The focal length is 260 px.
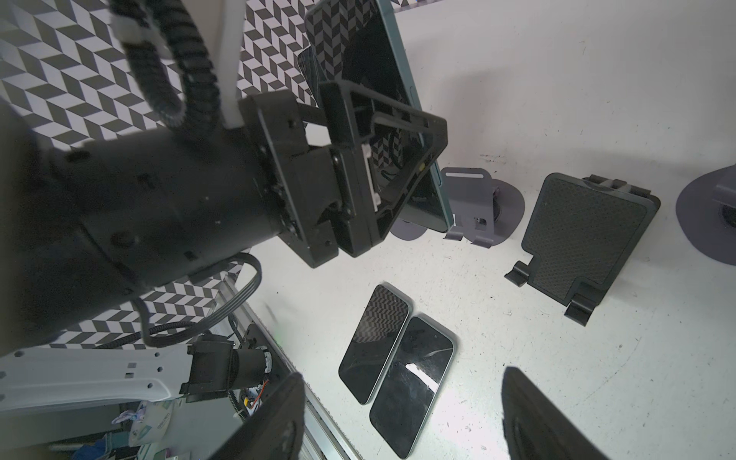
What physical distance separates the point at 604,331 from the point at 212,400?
0.717m

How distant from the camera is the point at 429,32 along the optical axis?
1.621ft

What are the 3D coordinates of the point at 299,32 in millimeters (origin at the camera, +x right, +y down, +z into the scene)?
(-240, -499, 646)

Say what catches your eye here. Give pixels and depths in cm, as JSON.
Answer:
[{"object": "black textured stand", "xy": [585, 235], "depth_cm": 18.9}, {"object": "phone stand", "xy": [477, 203], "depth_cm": 26.8}]

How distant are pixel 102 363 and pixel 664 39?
2.350 feet

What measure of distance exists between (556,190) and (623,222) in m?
0.045

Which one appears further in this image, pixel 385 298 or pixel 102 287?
pixel 385 298

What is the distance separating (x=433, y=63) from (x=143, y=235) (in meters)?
0.505

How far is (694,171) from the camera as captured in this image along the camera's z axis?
0.764 ft

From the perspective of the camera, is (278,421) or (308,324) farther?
(308,324)

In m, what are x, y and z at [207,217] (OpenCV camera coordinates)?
(-0.074, -0.009, 0.101)

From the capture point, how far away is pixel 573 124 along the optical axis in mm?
303

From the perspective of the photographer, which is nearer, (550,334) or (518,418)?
(518,418)

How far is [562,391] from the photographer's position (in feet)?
0.793

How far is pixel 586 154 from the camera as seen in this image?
0.939ft

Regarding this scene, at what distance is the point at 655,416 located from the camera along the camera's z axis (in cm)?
20.5

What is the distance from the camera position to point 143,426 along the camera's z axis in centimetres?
60.7

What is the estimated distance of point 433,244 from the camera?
1.181 ft
